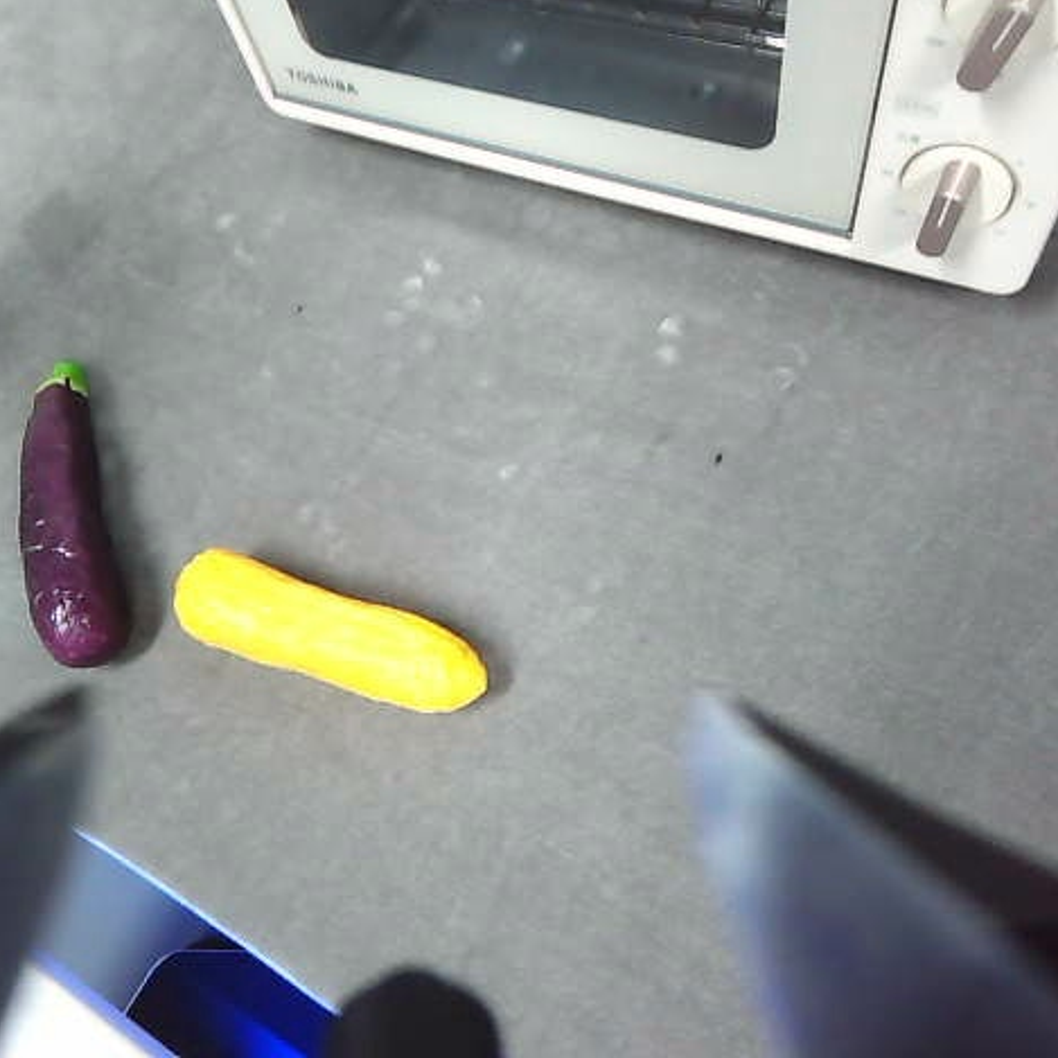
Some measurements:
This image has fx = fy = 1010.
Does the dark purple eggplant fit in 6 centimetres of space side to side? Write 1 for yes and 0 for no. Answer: 1
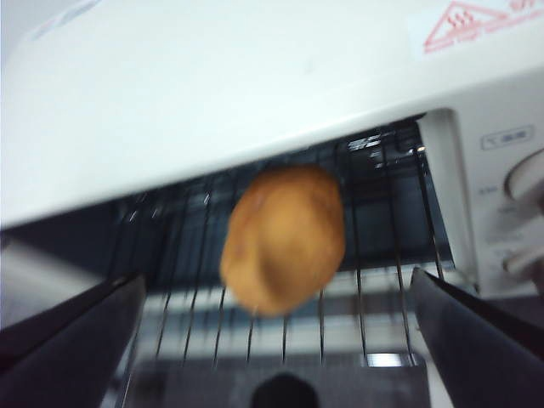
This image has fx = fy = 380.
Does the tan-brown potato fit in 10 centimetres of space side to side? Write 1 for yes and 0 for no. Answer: 1
